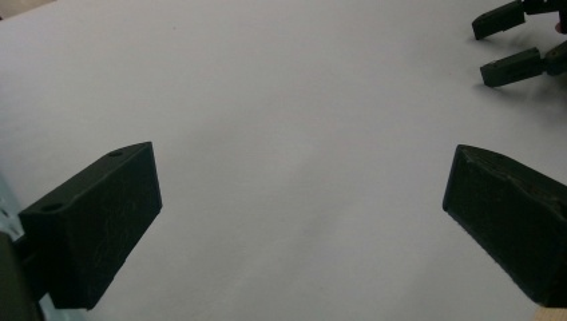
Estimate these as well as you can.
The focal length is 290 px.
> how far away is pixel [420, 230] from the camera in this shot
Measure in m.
0.195 metres
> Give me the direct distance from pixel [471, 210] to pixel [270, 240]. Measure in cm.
13.3 centimetres
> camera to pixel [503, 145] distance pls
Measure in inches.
9.2 inches
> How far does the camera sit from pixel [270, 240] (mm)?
191 millimetres
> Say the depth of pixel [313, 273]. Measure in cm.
18.1 centimetres
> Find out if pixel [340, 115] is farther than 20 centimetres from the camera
yes
